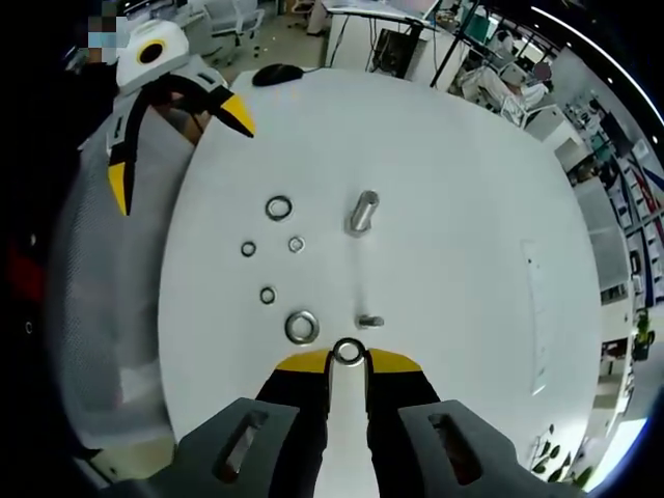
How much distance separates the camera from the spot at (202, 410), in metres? Roughly 0.170 metres
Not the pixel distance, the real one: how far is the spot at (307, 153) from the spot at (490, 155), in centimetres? Roughly 39.1 centimetres
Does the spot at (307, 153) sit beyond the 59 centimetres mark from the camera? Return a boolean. False
